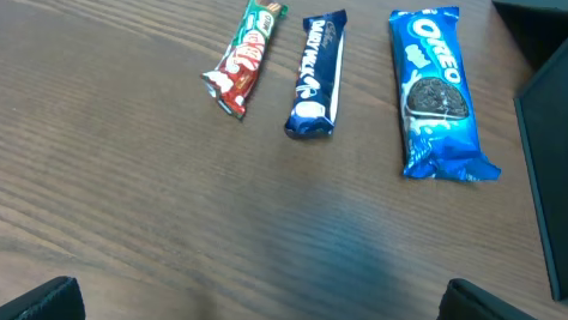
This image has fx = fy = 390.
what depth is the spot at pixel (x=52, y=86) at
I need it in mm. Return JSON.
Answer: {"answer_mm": 262}
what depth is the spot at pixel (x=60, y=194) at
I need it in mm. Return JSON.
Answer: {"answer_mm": 216}
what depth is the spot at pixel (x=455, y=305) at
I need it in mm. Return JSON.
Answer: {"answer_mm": 91}
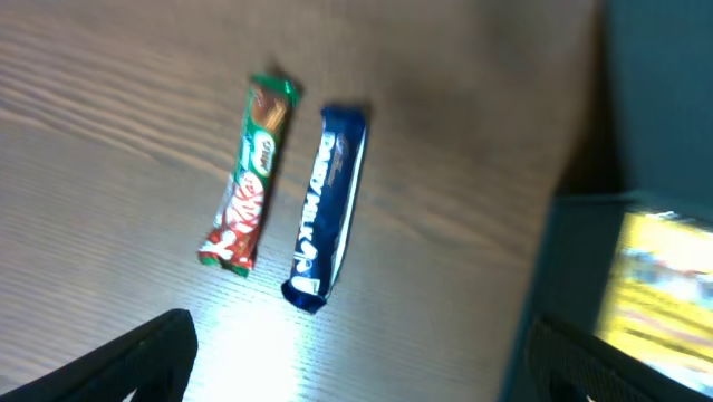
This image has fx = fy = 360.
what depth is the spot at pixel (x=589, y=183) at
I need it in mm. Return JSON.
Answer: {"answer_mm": 274}
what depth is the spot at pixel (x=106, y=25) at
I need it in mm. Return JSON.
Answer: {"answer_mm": 273}
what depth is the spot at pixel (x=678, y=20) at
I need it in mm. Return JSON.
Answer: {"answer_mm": 262}
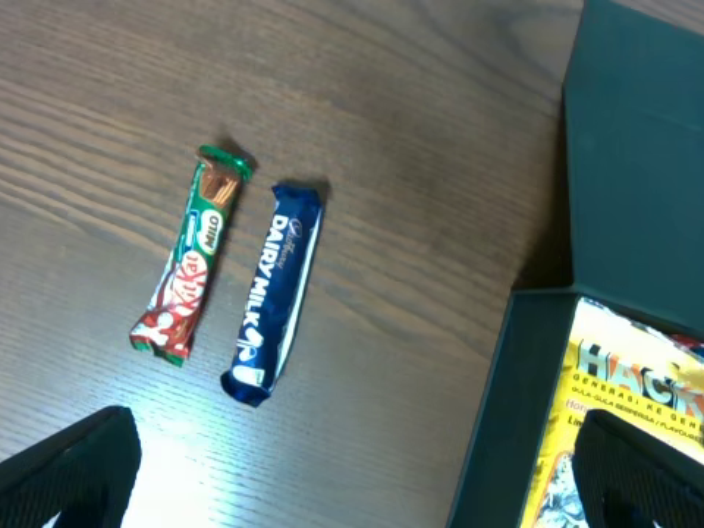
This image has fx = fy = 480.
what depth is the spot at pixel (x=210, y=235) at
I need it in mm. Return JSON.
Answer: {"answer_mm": 301}
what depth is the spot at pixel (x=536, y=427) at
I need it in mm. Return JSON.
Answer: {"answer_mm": 270}
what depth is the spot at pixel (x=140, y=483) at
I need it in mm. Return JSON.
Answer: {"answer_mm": 312}
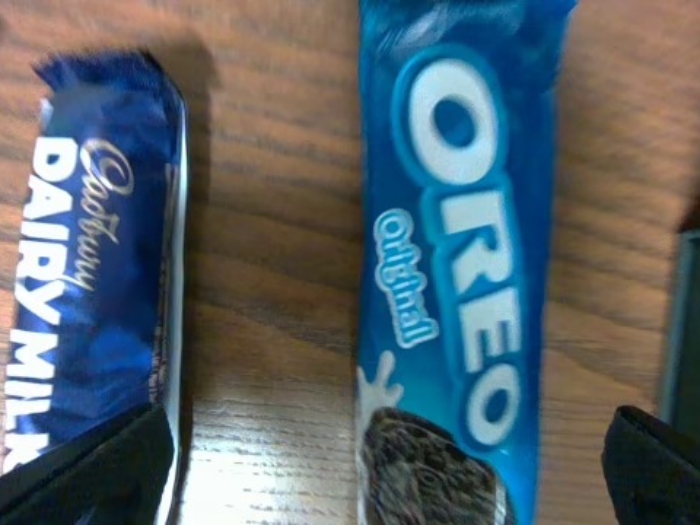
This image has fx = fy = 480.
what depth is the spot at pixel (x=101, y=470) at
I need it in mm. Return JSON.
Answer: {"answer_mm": 77}
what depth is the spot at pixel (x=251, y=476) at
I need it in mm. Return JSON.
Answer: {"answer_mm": 137}
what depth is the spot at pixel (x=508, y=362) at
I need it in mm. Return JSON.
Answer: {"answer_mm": 101}
